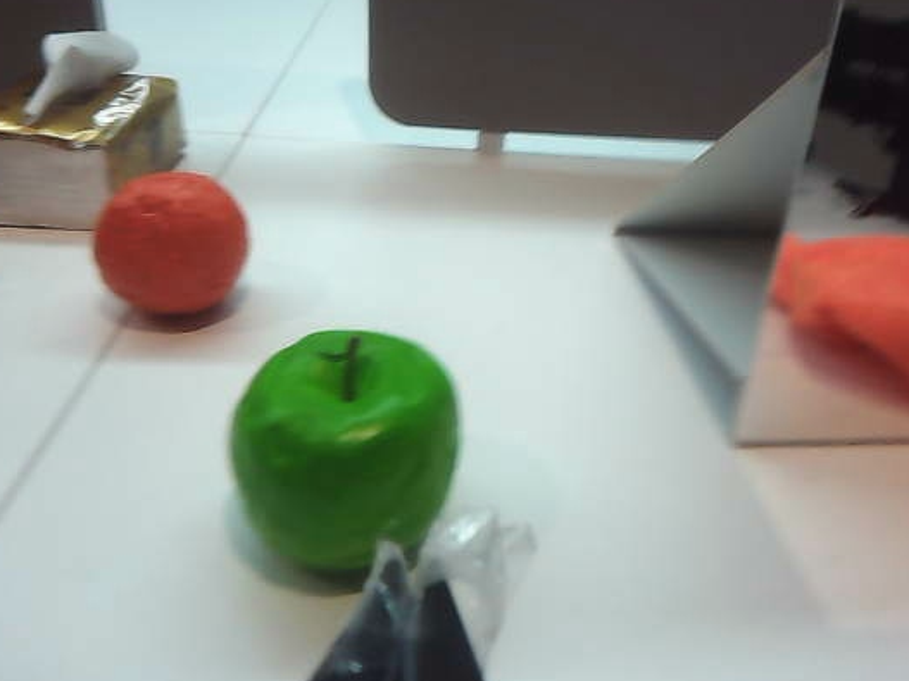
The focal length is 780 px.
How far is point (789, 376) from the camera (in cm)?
34.3
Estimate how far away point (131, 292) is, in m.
0.38
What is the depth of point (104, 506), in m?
0.30
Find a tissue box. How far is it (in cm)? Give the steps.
Pixel: (61, 150)
Edges: (53, 110), (75, 228)
Size in pixels = √((75 − 53)² + (228 − 110)²) = 120 px
Physical size ≈ 7.2 cm
Distance = focal length × physical size ÷ size in pixels = 780 × 7.2 ÷ 120 = 46.8 cm
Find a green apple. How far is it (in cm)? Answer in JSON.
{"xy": [347, 447], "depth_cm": 24.3}
